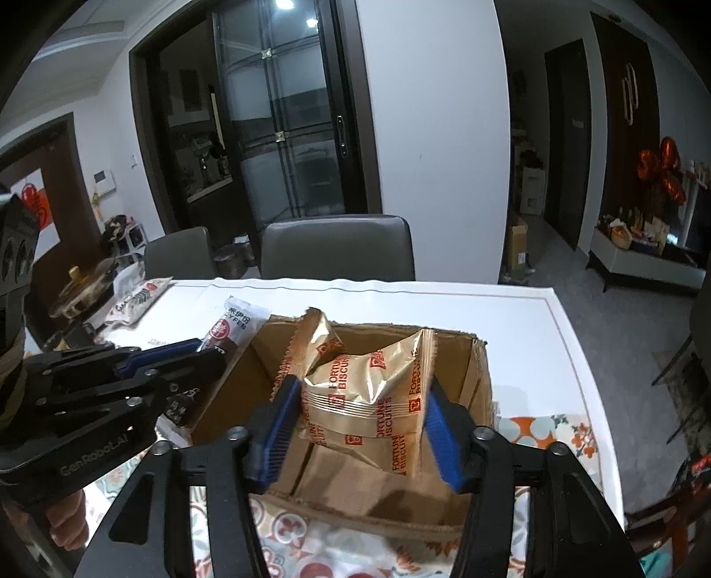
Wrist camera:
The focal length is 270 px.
Input: What is the distance between the camera and the gold Fortune Biscuit packets near (369, 400)?
A) 98 mm B) 197 mm
Output: A) 98 mm
Input: depth of pixel (360, 467)
A) 126 mm B) 258 mm
Output: B) 258 mm
Input: Determine the additional camera distance of the snack bag near (138, 303) over the bar near (231, 329).
A) 4344 mm B) 906 mm C) 414 mm D) 1984 mm
Output: C) 414 mm
Input: Could you estimate how far pixel (204, 175) is from the camera?
A) 690 mm B) 1277 mm C) 2361 mm
Output: C) 2361 mm
Input: What depth does the camera see the open cardboard box near (482, 383) at?
A) 168 mm B) 265 mm
Output: A) 168 mm
